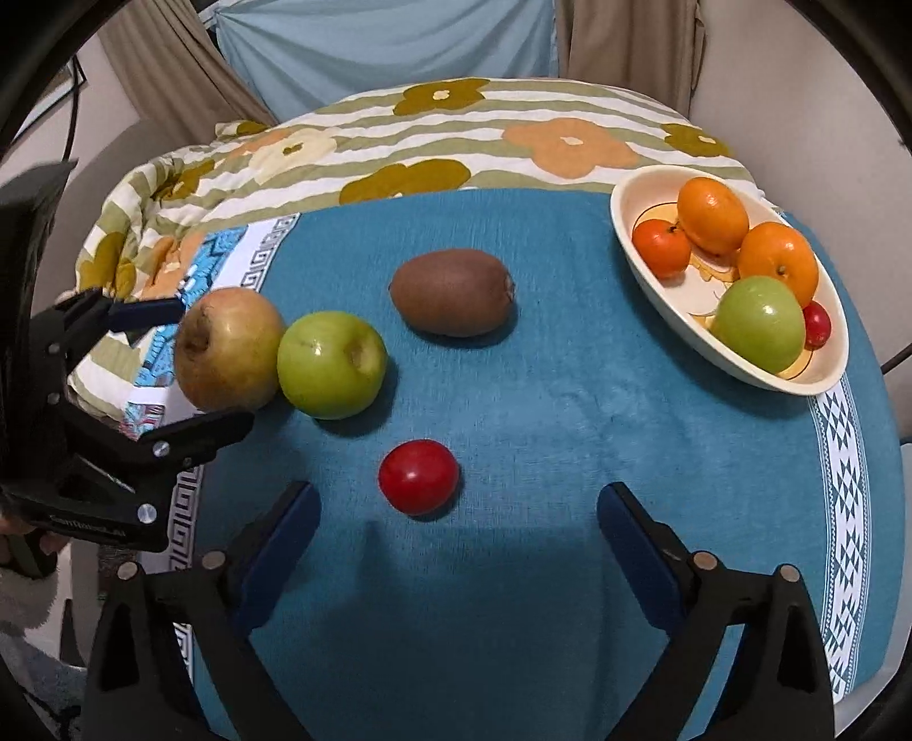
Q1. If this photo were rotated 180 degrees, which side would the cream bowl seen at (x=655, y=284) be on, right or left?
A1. left

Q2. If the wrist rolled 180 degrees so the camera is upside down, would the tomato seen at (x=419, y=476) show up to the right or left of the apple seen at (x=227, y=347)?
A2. left

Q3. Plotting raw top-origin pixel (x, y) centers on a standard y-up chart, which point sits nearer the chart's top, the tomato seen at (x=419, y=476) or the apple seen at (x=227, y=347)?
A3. the tomato

